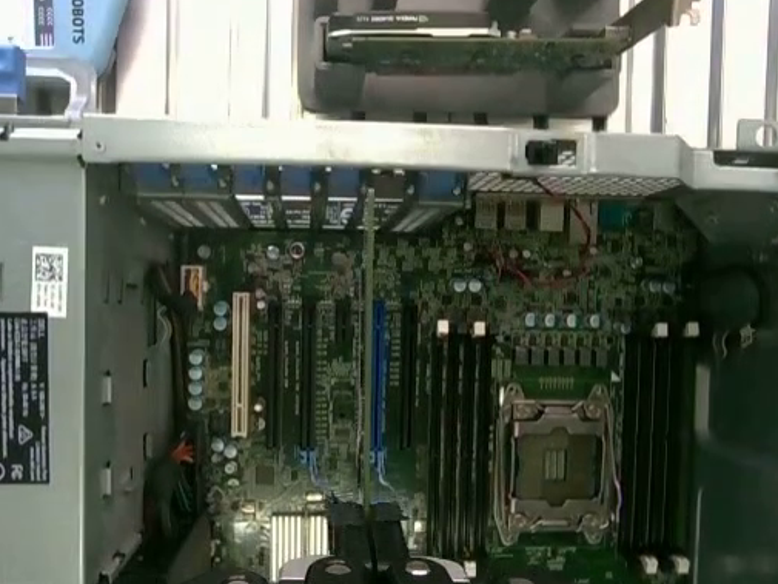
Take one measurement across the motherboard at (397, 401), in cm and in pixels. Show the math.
Real size ~ 30.8 cm
Opposite edges: (189, 393), (678, 412)
Size in pixels = sqrt((678 - 189)**2 + (412 - 393)**2) = 489 px
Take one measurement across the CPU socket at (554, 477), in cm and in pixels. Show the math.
Real size ~ 8.2 cm
Opposite edges: (554, 401), (554, 530)
Size in pixels = 530 - 401 = 129 px
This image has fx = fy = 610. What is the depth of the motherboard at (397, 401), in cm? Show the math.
Distance = focal length * real size / size in pixels = 610 * 30.8 / 489 = 38.4 cm
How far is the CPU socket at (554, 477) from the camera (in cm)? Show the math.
Distance = focal length * real size / size in pixels = 610 * 8.2 / 129 = 38.8 cm
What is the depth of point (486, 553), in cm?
38.1
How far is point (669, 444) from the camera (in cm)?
38.5
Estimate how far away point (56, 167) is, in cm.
22.1
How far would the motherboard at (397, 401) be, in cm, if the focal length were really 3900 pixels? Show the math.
Distance = focal length * real size / size in pixels = 3900 * 30.8 / 489 = 245.6 cm
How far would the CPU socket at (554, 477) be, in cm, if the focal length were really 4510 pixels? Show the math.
Distance = focal length * real size / size in pixels = 4510 * 8.2 / 129 = 286.7 cm
